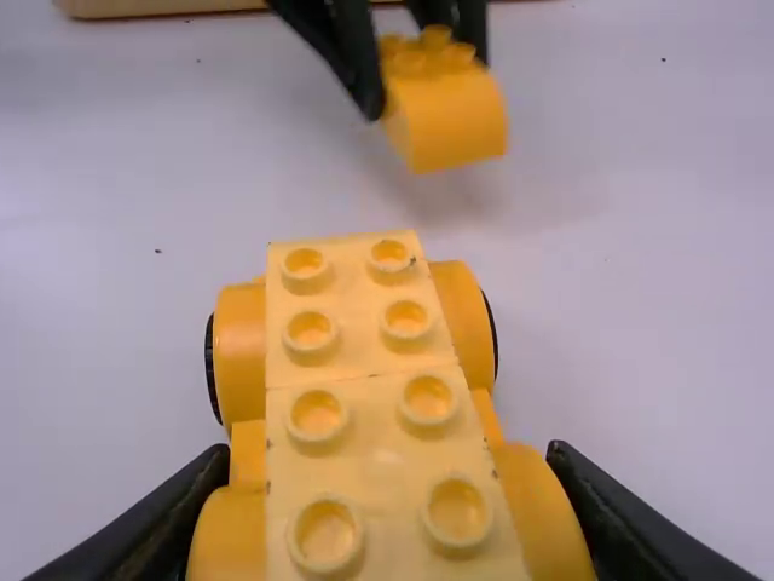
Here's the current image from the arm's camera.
For alignment with the black wheel located at 208,333, is a left correction of the hand required?

Yes.

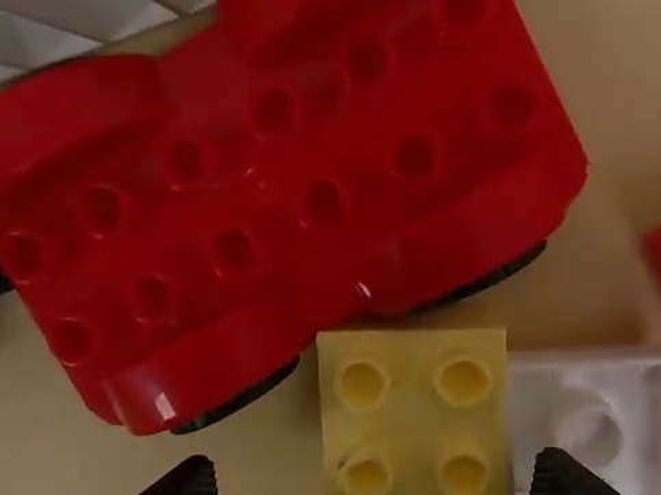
For alignment with the white block located at 609,406, is a left correction of the hand required?

No.

